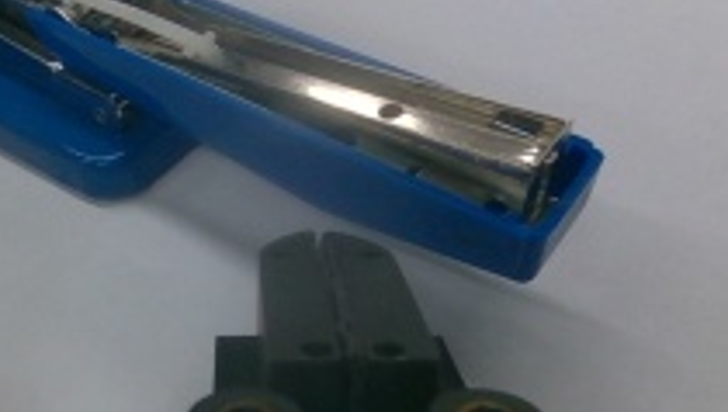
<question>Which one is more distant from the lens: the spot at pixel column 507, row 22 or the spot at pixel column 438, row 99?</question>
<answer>spot at pixel column 507, row 22</answer>
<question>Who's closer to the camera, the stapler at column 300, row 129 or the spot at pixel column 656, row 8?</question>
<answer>stapler at column 300, row 129</answer>
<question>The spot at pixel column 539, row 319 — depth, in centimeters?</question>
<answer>14.4</answer>
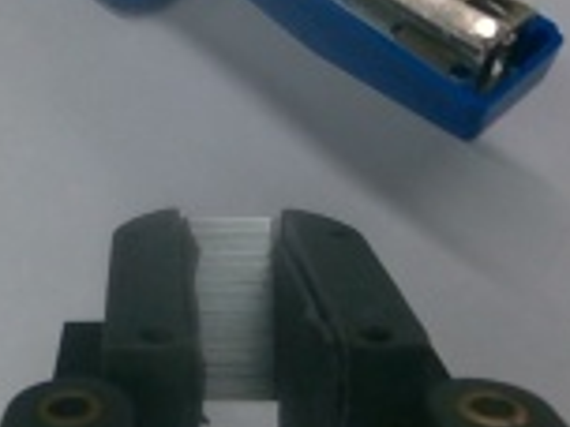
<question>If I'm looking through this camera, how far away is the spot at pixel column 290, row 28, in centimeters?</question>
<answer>17.1</answer>
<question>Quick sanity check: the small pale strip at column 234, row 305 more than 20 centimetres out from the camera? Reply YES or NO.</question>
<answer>NO</answer>
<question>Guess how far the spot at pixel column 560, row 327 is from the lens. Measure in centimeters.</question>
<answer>16.3</answer>
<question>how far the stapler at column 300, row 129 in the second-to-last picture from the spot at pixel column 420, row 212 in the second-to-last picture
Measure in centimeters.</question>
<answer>2.5</answer>
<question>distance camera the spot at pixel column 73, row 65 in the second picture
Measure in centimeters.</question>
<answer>18.8</answer>
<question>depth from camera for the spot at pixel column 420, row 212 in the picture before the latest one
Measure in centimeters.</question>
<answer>12.2</answer>
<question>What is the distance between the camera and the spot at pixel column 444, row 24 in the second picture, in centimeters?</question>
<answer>14.8</answer>
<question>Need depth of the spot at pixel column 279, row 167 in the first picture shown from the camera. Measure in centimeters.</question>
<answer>13.6</answer>
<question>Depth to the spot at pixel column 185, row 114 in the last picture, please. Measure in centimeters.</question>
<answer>18.3</answer>
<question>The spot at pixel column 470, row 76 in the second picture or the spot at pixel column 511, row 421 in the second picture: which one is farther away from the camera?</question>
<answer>spot at pixel column 470, row 76 in the second picture</answer>
